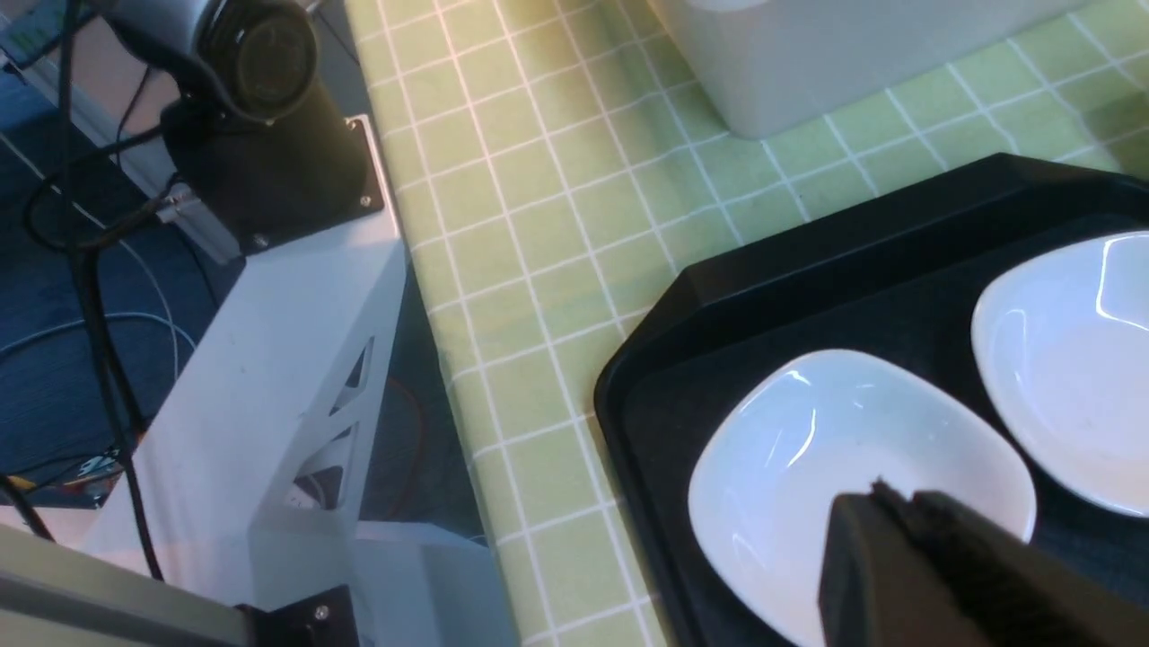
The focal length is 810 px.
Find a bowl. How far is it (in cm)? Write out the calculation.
Location: (844, 423)
Edges: (706, 555), (976, 416)
Size in the image = sqrt((976 - 706)^2 + (555 - 416)^2) = 304 px
Actual size ≈ 13.2 cm
Distance from the camera = focal length * actual size / size in the image = 810 * 13.2 / 304 = 35.2 cm
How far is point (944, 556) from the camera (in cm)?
9.1
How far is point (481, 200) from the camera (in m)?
0.496
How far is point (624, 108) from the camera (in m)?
0.508
